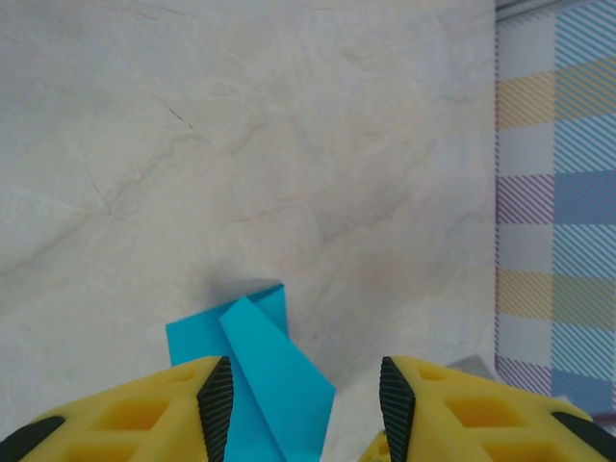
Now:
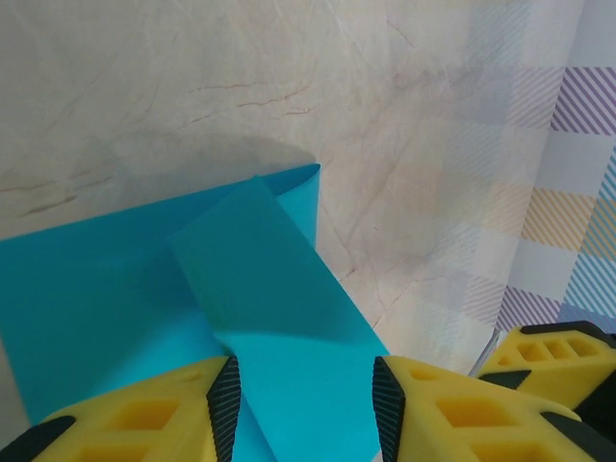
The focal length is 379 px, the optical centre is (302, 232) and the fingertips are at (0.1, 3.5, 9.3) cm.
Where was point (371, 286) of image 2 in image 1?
[330, 348]
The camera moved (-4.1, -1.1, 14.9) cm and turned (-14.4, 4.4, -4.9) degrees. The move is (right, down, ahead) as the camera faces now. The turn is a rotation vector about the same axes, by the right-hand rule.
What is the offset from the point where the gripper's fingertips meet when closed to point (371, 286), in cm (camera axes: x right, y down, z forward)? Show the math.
Same point in image 1: (330, 348)
Lens distortion: small
With the camera's turn undone = (330, 348) rotated by (14.4, -4.4, 4.9) degrees = (295, 250)
Shift in x = 295 - 371 = -76 px
Pixels from centre = 295 - 302 = -7 px
Depth = (focal length · move right - pixels from centre · move ahead) / shift = (379 · (-4.1) - (-7) · 14.9) / (-76) = (-1553.9 - (-104.3)) / (-76) = -1449.6 / (-76) = 19.1 cm
Right of the camera = (x - centre x) · depth / focal length = (371 - 302) · 19.1 / 379 = 3.5 cm
Down from the camera = (y - centre y) · depth / focal length = (286 - 232) · 19.1 / 379 = 2.7 cm
Offset = (right, down, depth) - fingertips = (3.5, 2.7, 19.1) - (0.1, 3.5, 9.3) = (3.4, -0.8, 9.8) cm
Between the fingers? no
